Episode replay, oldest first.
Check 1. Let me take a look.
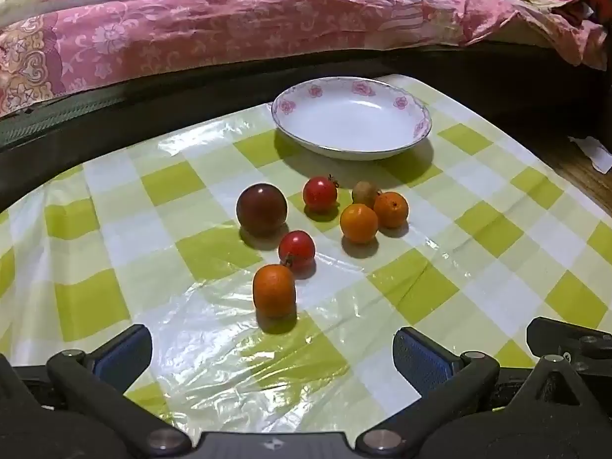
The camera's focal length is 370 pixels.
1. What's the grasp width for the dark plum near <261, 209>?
4.2 cm
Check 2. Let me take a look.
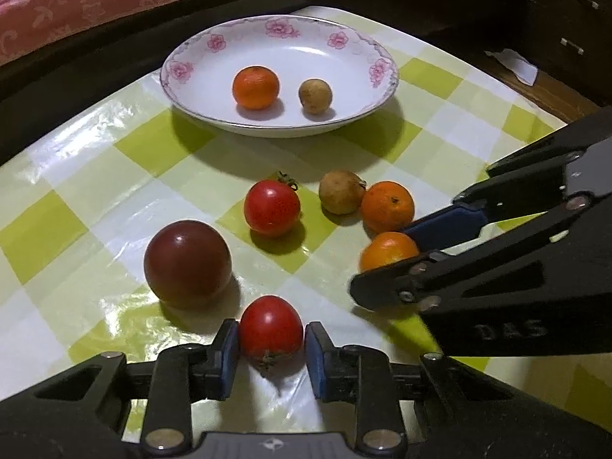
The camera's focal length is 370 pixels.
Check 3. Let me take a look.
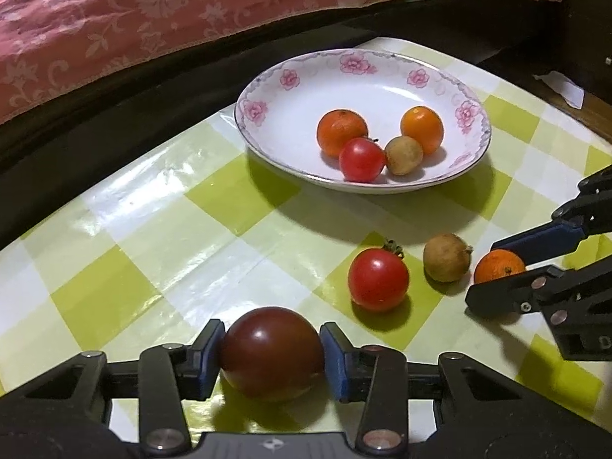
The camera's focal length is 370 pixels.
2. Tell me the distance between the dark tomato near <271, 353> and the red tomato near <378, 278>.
6.8 cm
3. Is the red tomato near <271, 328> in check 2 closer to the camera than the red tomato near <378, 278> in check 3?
yes
